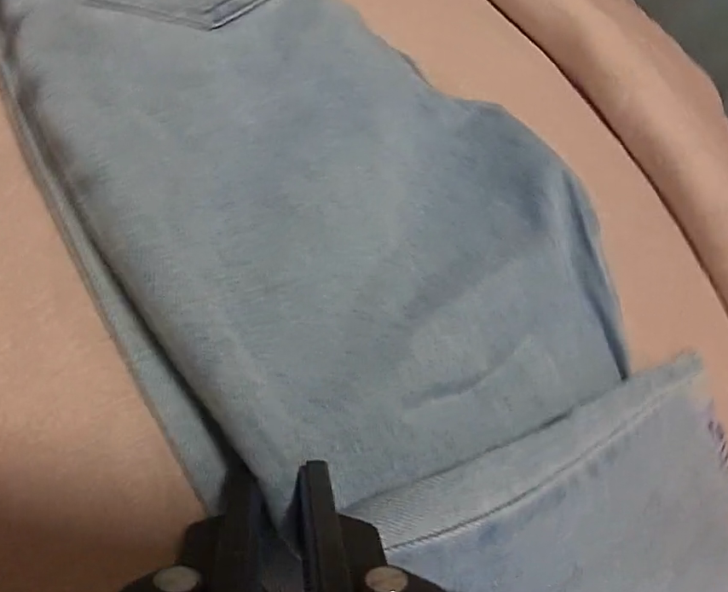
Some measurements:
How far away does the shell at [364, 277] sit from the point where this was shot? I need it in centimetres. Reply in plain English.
The camera can't see the shell from here.
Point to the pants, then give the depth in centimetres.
[324, 200], 20.6 cm
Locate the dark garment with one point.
I can't find the dark garment in this picture.
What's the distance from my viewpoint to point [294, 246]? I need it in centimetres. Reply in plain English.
The depth is 18.7 cm.
